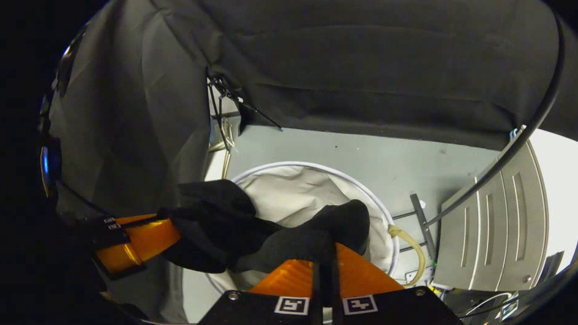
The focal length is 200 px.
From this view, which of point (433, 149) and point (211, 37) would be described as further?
point (433, 149)

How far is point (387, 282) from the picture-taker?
3.11 inches

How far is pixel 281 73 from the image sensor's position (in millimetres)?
862

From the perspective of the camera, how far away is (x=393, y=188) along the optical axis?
36.12 inches

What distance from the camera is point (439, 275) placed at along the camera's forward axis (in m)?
0.46

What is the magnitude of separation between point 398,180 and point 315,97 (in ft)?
2.25

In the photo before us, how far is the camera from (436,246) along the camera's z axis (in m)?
0.62

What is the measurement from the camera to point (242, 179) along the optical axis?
1.569 ft

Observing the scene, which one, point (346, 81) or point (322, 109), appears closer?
point (346, 81)

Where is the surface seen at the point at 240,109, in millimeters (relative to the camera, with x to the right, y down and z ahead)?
(-329, -385, 1229)

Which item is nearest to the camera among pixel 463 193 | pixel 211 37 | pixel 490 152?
pixel 463 193

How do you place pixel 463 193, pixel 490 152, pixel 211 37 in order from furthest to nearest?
pixel 490 152, pixel 211 37, pixel 463 193

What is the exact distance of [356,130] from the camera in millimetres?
1141

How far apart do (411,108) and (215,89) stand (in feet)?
3.60

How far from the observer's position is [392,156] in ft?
3.37

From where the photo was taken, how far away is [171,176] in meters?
0.90

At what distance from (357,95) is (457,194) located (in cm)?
70.3

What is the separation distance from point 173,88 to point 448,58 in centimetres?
123.0

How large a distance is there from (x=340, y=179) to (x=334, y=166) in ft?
2.22

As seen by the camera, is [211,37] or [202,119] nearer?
[211,37]

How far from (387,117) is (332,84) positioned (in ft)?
1.32

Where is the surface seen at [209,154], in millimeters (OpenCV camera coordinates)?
(-538, -53, 1229)

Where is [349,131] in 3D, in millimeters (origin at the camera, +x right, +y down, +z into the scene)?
(379, -216, 1167)
